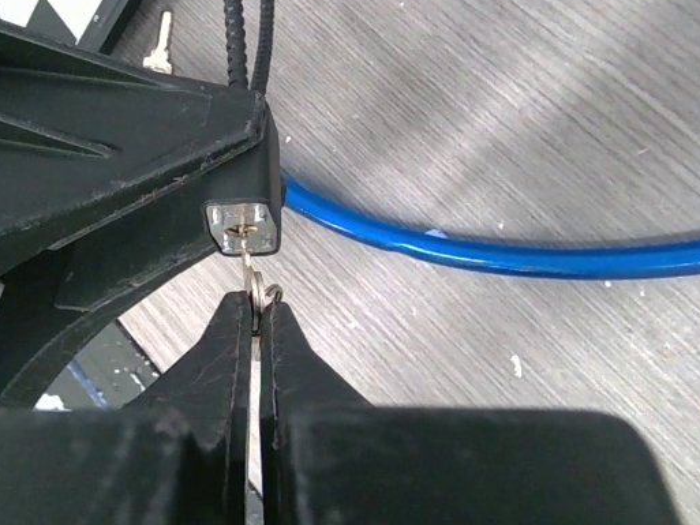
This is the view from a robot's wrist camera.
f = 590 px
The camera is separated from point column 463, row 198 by 25.4cm.
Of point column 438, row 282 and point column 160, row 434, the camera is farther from point column 438, row 282.
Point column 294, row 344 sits 10.8cm from the camera.
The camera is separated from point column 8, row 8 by 30.5cm.
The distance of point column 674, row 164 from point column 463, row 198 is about 7.5cm.
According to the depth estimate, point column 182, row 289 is 33.5cm from the camera.
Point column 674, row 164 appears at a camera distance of 22.1cm.
